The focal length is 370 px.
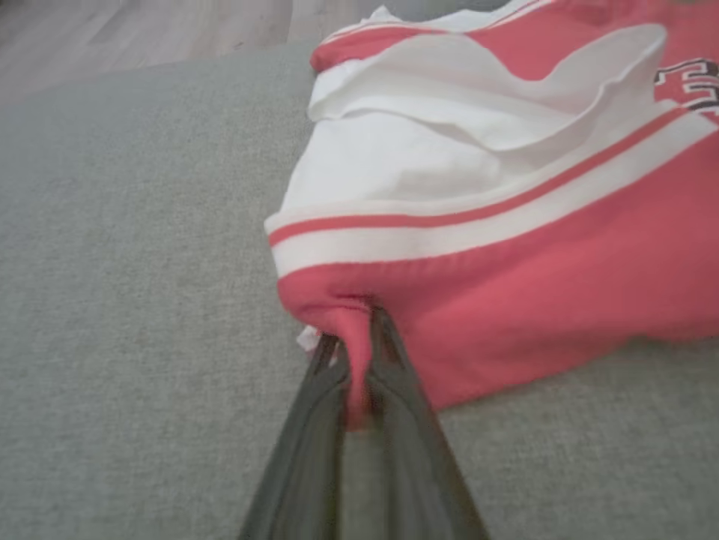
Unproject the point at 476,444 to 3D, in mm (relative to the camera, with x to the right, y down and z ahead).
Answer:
(30, 44, 90)

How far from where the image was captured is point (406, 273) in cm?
10.1

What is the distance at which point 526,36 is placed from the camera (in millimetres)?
209

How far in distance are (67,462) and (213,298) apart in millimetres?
61

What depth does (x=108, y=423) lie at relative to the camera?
102mm

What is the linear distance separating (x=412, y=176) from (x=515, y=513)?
0.306 ft

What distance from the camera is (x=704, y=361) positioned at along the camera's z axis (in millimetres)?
95

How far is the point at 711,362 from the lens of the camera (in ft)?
0.311

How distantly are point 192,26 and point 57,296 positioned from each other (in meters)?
1.466

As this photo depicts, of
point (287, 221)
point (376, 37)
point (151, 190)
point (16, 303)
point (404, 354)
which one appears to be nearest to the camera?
point (404, 354)

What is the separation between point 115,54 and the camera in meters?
1.174

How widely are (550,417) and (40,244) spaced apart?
19.9 cm

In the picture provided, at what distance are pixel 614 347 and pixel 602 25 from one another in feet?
0.711

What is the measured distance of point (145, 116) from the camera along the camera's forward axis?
210mm

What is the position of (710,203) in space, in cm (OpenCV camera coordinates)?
(10.6, -2.0, 10.8)

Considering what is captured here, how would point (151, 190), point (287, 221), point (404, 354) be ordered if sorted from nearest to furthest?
point (404, 354), point (287, 221), point (151, 190)

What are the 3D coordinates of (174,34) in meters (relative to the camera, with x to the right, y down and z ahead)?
(-0.614, -0.785, 1.223)

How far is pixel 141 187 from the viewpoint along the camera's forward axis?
0.165 m

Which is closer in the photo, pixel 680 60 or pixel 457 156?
pixel 457 156

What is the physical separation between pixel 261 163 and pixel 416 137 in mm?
74

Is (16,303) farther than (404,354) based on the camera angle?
Yes

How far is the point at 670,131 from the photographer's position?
0.386 feet

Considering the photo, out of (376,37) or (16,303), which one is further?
(376,37)
